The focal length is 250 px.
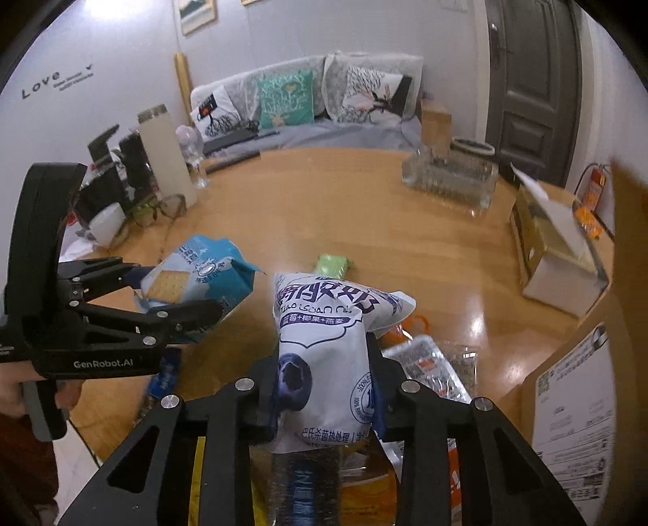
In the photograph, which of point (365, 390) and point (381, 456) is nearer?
point (365, 390)

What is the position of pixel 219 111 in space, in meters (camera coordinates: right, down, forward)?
(-0.765, -1.222, 1.435)

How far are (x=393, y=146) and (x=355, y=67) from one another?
71.6 cm

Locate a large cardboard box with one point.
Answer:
(579, 384)

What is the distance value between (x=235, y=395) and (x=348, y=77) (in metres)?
1.635

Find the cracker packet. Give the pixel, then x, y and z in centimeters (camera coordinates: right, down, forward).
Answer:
(195, 275), at (-8.3, 0.0, 14.8)

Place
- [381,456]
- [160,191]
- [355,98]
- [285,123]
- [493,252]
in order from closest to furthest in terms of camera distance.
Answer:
[381,456]
[493,252]
[160,191]
[355,98]
[285,123]

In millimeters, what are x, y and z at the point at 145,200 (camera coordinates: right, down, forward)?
(-410, -176, 452)

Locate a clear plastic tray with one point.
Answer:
[450,182]

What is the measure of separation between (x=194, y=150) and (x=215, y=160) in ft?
0.673

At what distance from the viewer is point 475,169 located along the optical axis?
1.199 ft

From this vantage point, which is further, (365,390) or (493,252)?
(493,252)

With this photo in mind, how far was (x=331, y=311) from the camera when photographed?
120mm

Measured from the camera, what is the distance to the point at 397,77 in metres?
1.034

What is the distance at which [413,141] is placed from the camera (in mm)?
914

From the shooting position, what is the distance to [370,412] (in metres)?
0.087

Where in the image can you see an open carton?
[555,251]

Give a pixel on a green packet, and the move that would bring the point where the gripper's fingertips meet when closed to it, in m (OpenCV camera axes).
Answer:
[334,265], offset (0.010, -0.046, 0.104)

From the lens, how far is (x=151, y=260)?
30.3cm

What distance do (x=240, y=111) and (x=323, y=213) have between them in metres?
1.707

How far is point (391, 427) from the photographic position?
6.4cm

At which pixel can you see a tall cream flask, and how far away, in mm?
[166, 154], 334 mm

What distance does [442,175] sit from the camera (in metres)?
0.323
